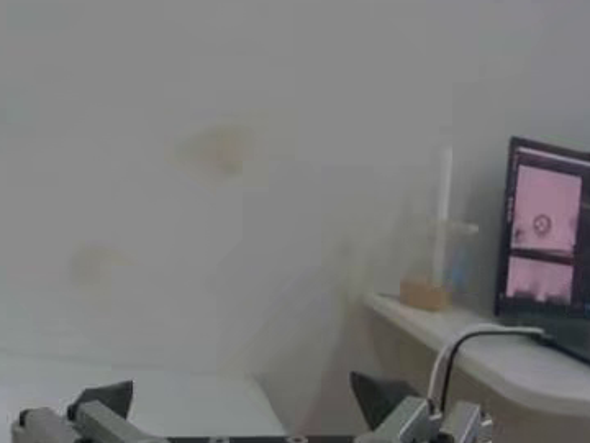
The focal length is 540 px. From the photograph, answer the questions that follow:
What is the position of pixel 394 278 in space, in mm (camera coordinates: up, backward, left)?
(-88, -854, -149)

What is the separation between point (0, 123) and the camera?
2.150 feet

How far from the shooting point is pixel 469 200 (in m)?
0.88

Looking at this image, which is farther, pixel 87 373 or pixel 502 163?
pixel 502 163

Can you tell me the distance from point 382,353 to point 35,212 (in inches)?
22.07

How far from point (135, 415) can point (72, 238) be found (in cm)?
25.4

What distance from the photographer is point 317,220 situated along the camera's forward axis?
0.80m

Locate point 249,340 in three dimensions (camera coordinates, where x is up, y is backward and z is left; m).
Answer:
(-0.178, -0.796, 0.068)

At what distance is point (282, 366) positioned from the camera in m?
0.82

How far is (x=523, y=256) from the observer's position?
2.660 ft

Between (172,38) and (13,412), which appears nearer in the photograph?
(13,412)

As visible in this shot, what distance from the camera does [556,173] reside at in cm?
84.7

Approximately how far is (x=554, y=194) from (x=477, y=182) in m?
0.10

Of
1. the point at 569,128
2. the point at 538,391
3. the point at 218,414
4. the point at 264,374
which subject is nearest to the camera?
the point at 538,391

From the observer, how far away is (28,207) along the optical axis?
2.219ft

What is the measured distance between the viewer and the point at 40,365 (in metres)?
0.68

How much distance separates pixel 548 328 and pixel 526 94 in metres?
0.36

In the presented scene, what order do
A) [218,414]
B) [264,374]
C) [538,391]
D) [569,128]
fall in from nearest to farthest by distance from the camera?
[538,391], [218,414], [264,374], [569,128]

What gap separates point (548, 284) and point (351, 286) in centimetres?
27.5

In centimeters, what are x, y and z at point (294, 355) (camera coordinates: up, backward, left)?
(-20.4, -82.1, 0.3)

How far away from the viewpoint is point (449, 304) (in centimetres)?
79.7

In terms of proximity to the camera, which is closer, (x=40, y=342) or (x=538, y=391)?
(x=538, y=391)

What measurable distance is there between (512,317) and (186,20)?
1.963ft
